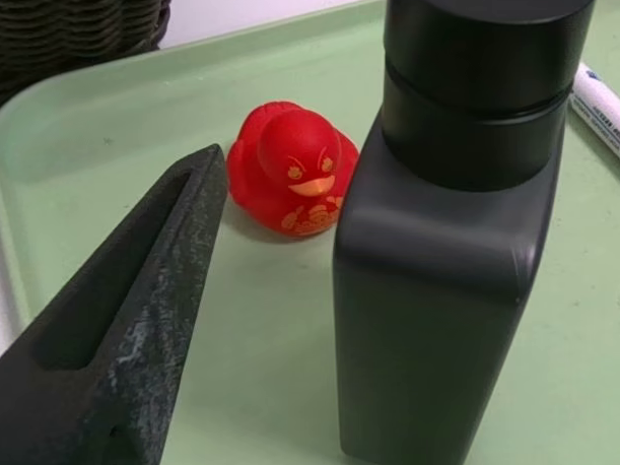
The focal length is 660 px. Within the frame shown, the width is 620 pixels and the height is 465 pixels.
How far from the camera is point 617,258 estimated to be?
221 millimetres

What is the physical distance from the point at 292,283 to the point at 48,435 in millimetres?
151

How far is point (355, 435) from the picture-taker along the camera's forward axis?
0.169m

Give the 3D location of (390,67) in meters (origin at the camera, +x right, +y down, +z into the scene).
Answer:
(0.013, -0.026, 0.100)

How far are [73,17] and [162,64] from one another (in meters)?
0.042

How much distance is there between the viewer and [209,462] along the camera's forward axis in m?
0.187

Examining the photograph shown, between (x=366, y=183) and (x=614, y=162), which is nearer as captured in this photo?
(x=366, y=183)

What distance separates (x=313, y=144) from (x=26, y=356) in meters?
0.138

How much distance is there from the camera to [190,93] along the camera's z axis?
0.278 meters

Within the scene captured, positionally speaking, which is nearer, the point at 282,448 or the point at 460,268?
the point at 460,268

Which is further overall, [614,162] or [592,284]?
[614,162]

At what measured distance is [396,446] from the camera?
0.166 meters

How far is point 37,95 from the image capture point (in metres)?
0.262

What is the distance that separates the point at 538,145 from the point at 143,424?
7.0 cm

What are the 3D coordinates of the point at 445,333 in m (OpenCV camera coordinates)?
(0.024, 0.018, 0.115)

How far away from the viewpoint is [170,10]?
1.001 feet

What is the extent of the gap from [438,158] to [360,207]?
1.5 centimetres

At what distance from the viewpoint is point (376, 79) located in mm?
285

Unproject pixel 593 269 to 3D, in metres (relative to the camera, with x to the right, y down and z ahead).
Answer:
(0.099, 0.013, 0.219)

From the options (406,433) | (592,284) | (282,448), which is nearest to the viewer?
(406,433)

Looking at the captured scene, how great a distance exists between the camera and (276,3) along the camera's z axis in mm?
327

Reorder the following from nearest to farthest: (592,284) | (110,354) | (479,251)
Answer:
(110,354), (479,251), (592,284)

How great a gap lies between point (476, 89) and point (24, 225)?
0.189 metres
